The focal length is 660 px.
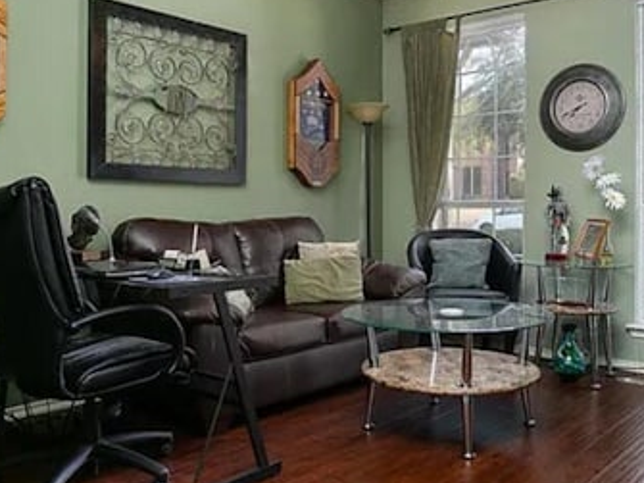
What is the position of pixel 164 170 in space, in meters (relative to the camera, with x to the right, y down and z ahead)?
(-0.97, -0.44, 4.08)

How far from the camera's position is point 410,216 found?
5.49m

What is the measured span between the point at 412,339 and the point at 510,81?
2.11m

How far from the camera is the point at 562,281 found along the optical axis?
4590 mm

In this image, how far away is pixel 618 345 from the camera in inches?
173

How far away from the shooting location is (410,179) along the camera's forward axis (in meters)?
5.45

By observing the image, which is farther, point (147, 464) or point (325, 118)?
point (325, 118)

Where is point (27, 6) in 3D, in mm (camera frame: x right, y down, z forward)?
(-1531, -1226, 3433)

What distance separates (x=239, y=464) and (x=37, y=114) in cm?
210

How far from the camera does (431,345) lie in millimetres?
3891

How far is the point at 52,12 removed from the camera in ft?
11.6

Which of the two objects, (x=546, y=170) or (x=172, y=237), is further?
(x=546, y=170)

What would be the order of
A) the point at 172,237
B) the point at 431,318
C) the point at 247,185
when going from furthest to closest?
the point at 247,185 > the point at 172,237 > the point at 431,318

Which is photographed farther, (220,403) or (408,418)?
(408,418)

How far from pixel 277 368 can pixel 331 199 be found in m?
2.20

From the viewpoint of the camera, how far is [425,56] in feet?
17.1

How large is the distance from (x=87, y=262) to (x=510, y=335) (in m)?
2.65

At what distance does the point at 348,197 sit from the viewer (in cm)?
546

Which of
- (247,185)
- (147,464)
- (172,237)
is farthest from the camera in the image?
(247,185)

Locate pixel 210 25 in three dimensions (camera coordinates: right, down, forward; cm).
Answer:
(-73, -142, 430)

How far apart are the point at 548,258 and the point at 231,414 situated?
2336 mm

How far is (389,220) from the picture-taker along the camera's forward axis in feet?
18.5

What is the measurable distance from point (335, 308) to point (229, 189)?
3.96 feet
